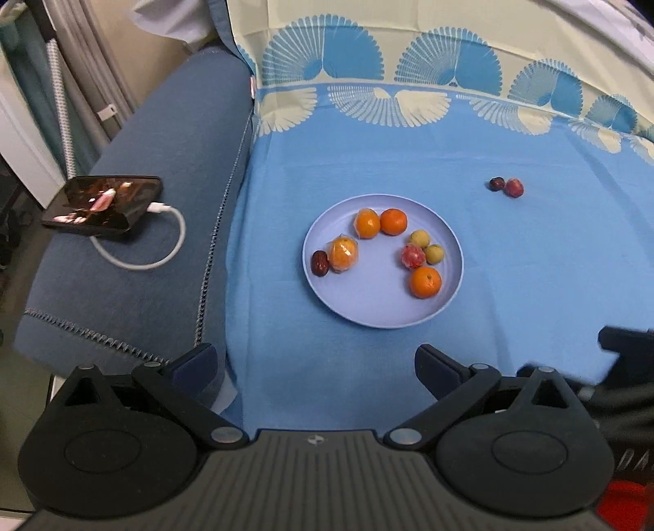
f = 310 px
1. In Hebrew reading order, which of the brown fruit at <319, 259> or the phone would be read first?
the brown fruit
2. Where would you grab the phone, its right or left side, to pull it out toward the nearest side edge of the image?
left
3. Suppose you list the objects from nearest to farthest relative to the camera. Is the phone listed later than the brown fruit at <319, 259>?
no
